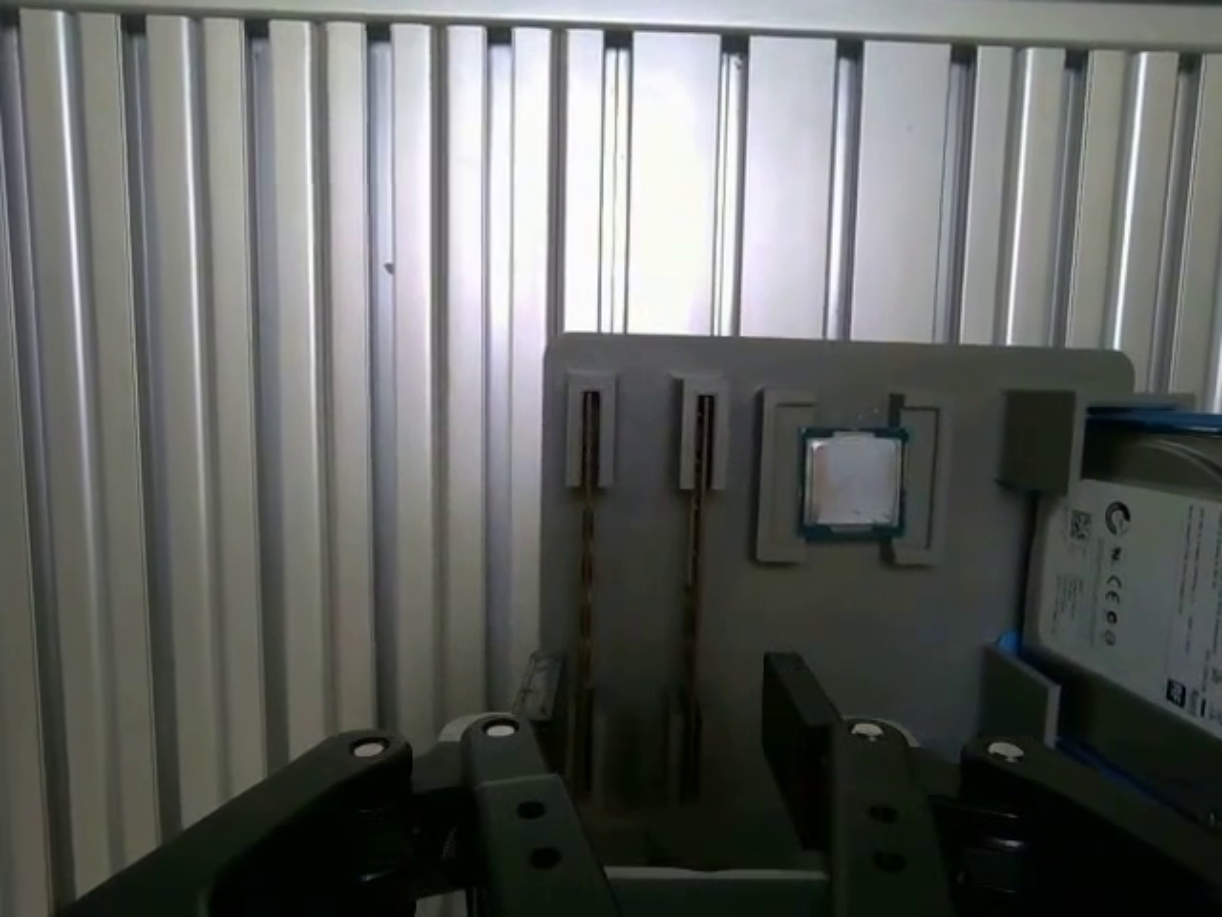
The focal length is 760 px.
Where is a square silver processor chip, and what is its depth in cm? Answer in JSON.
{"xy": [854, 467], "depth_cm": 24.8}
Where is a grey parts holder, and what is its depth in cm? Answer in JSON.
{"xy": [892, 621], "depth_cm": 26.6}
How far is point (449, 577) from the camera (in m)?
0.269
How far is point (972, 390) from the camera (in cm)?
25.7
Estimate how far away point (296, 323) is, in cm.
25.7
